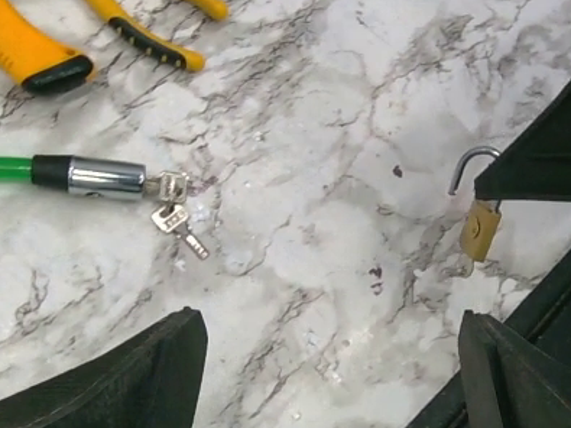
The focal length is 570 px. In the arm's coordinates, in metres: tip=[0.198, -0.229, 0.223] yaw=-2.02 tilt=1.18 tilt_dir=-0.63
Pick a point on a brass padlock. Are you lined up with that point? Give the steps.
Brass padlock: pixel (483, 219)
Spot straight below the gripper: (200, 373)
Offset right in the picture: about 0.146 m
Offset up in the picture: about 0.090 m
Picture right, in the arm's axes = (cos(yaw), sin(yaw)) = (cos(-2.02), sin(-2.02)) = (-0.434, -0.901)
Picture up, in the arm's axes = (-sin(yaw), cos(yaw)) = (0.901, -0.434)
Move = offset right * picture right + offset up * picture up = 0.146 * (-0.434, -0.901) + 0.090 * (0.901, -0.434) = (0.018, -0.171) m
Goal = tip + move = (0.198, -0.229) + (0.018, -0.171) = (0.216, -0.400) m
Length of the move = sqrt(0.018^2 + (-0.171)^2) = 0.172 m
Lined up (within 0.02 m)? 0.172 >= 0.02, so no
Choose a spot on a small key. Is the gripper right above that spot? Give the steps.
Small key: pixel (171, 217)
Spot straight below the gripper: (200, 373)
Offset right in the picture: about -0.026 m
Offset up in the picture: about 0.092 m
Picture right, in the arm's axes = (cos(yaw), sin(yaw)) = (cos(-2.02), sin(-2.02)) = (-0.434, -0.901)
Picture up, in the arm's axes = (-sin(yaw), cos(yaw)) = (0.901, -0.434)
Move = offset right * picture right + offset up * picture up = -0.026 * (-0.434, -0.901) + 0.092 * (0.901, -0.434) = (0.094, -0.017) m
Goal = tip + move = (0.198, -0.229) + (0.094, -0.017) = (0.292, -0.246) m
Length of the move = sqrt(0.094^2 + (-0.017)^2) = 0.096 m
Lined up (within 0.02 m)? 0.096 >= 0.02, so no
